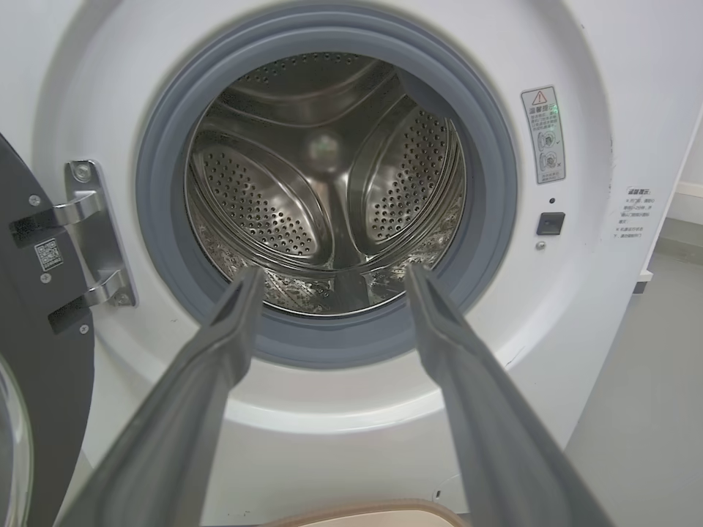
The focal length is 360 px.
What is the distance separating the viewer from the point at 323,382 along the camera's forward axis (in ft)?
1.388

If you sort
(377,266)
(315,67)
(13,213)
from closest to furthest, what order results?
1. (13,213)
2. (315,67)
3. (377,266)

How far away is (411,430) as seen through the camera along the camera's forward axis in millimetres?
440

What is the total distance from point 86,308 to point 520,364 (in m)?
0.430

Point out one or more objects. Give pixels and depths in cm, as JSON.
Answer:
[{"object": "drum", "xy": [326, 191], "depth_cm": 70.7}]

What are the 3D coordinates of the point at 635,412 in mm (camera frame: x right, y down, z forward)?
(577, 304, 735)

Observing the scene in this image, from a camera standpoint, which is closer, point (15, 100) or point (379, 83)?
point (15, 100)

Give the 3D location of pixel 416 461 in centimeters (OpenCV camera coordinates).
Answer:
(8.3, 25.6, 47.2)

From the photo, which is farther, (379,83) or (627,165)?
(379,83)

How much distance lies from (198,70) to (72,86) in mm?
98

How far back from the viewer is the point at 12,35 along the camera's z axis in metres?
0.230

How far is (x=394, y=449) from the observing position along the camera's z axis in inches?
17.93

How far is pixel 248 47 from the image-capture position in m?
0.259

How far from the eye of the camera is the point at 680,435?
0.685m

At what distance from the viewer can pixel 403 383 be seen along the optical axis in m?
0.431

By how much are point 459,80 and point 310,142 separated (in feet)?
1.380

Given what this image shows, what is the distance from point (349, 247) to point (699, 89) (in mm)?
578

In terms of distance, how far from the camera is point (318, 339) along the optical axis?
422mm
